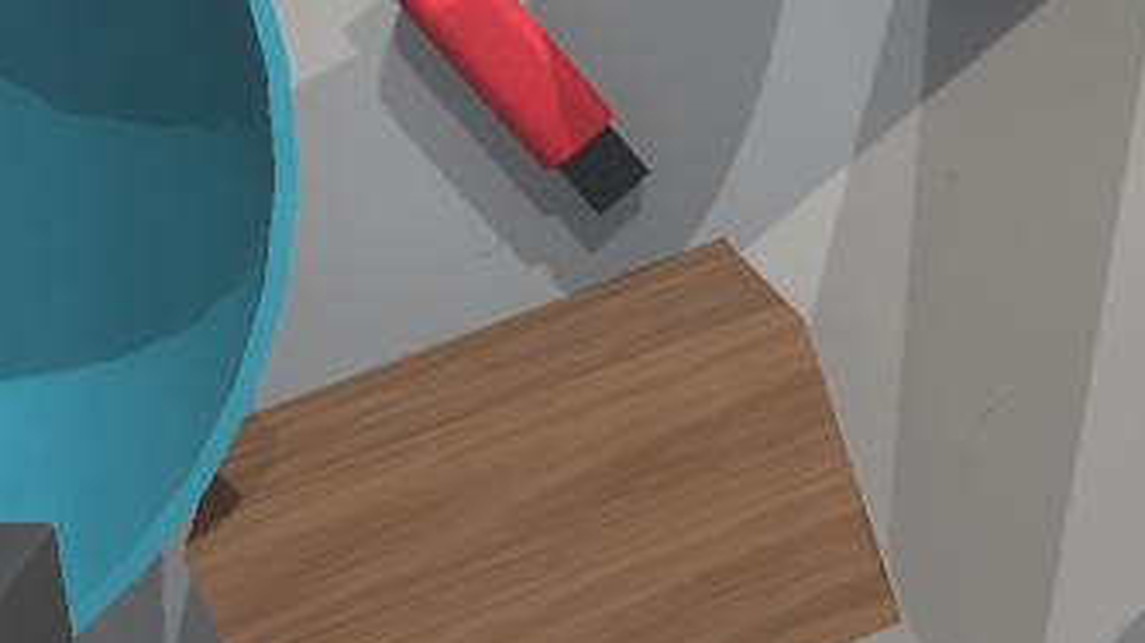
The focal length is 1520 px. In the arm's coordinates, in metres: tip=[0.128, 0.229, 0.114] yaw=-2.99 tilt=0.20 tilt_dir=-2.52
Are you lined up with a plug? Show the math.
Plug: pixel (520, 77)
Where the gripper would land: (511, 182)
Gap right in the picture ≈ 0.001 m
Gap up in the picture ≈ 0.020 m
Picture right, in the arm's axes = (cos(yaw), sin(yaw)) = (cos(-2.99), sin(-2.99)) = (-0.989, -0.151)
Picture up, in the arm's axes = (-sin(yaw), cos(yaw)) = (0.151, -0.989)
Move = gap right × picture right + gap up × picture up = 0.001 × (-0.989, -0.151) + 0.020 × (0.151, -0.989) = (0.002, -0.020) m
Target = tip + move = (0.128, 0.229) + (0.002, -0.020) = (0.130, 0.209) m
Distance to move = √(0.002² + (-0.020)²) = 0.02010 m
Lined up (within 0.02 m)? 0.02010 ≥ 0.02, so no
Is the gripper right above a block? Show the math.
Block: pixel (534, 538)
Where the gripper would land: (511, 182)
Gap right in the picture ≈ -0.004 m
Gap up in the picture ≈ -0.044 m
Picture right, in the arm's axes = (cos(yaw), sin(yaw)) = (cos(-2.99), sin(-2.99)) = (-0.989, -0.151)
Picture up, in the arm's axes = (-sin(yaw), cos(yaw)) = (0.151, -0.989)
Move = gap right × picture right + gap up × picture up = -0.004 × (-0.989, -0.151) + (-0.044) × (0.151, -0.989) = (-0.003, 0.044) m
Target = tip + move = (0.128, 0.229) + (-0.003, 0.044) = (0.125, 0.273) m
Distance to move = √((-0.003)² + 0.044²) = 0.044 m
Lined up (within 0.02 m)? 0.044 ≥ 0.02, so no
